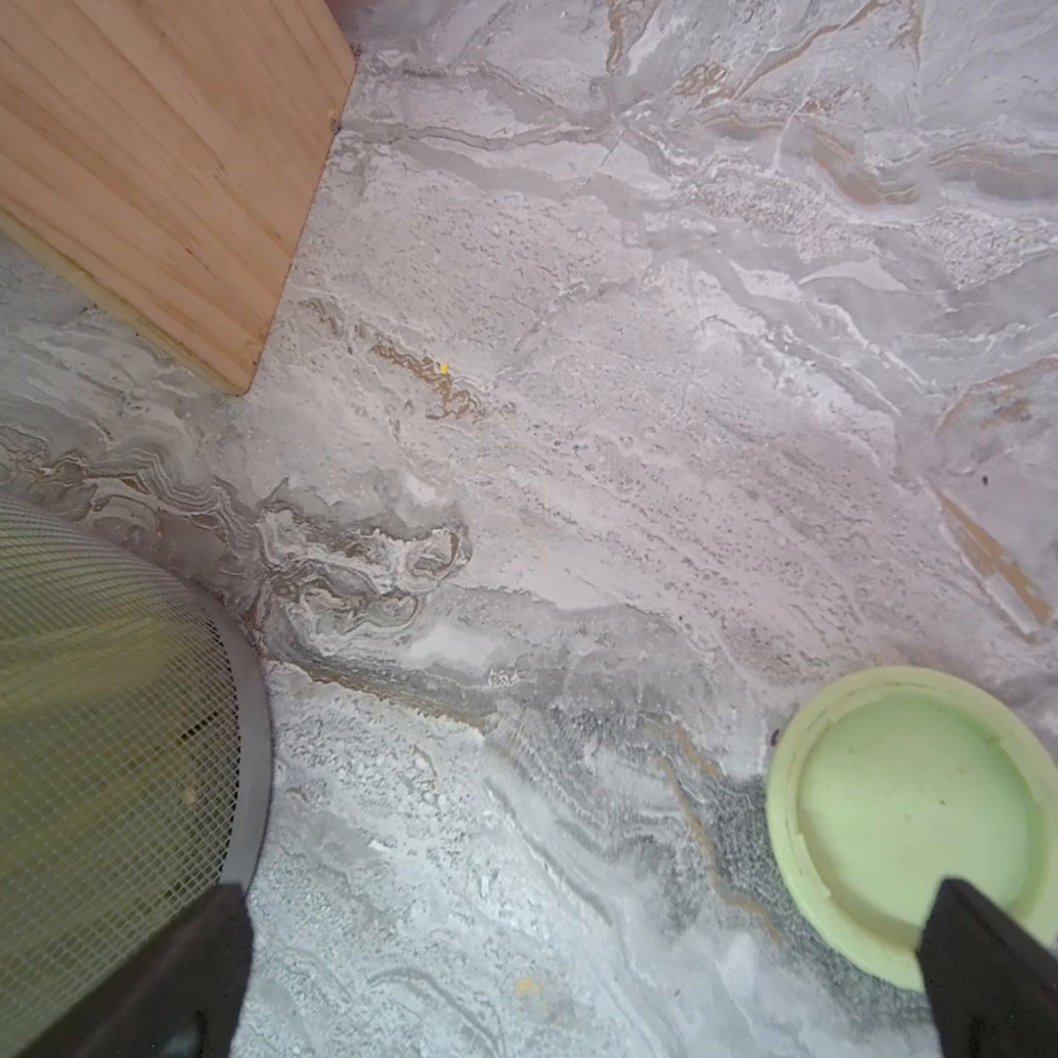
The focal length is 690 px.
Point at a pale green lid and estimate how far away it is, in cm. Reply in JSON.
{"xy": [914, 783], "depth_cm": 20.2}
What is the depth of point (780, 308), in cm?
27.0
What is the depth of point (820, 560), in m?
0.236
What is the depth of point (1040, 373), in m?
0.236
